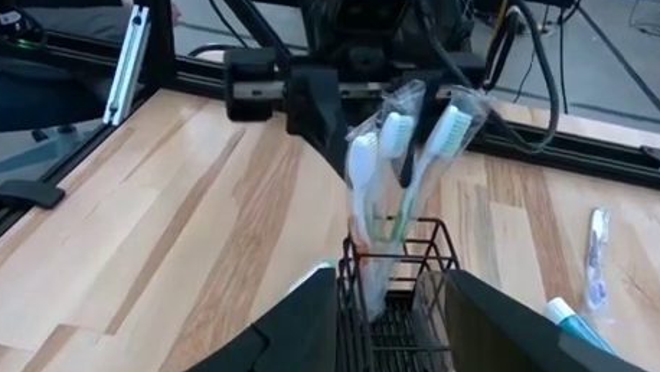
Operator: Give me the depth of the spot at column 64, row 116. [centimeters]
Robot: 125.3 centimeters
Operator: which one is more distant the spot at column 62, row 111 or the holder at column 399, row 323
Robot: the spot at column 62, row 111
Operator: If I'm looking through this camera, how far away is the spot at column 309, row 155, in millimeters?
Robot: 577 millimeters
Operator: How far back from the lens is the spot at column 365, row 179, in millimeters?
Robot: 280 millimeters
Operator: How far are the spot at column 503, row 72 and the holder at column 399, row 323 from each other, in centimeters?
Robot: 315.8 centimeters
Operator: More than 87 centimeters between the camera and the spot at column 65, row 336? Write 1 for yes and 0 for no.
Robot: 0
